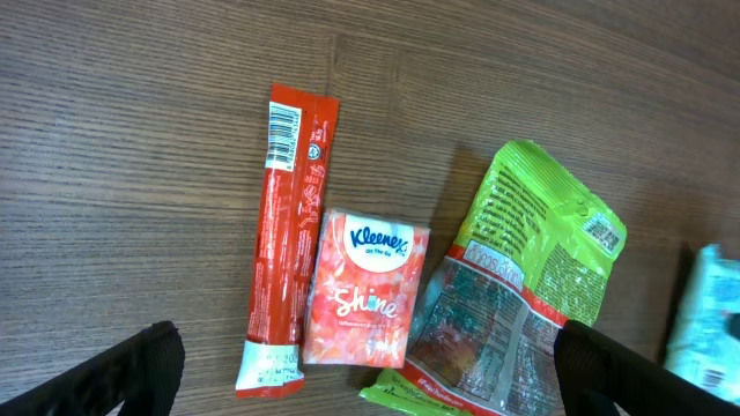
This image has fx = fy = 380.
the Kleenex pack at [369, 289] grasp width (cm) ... 5
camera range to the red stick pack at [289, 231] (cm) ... 18
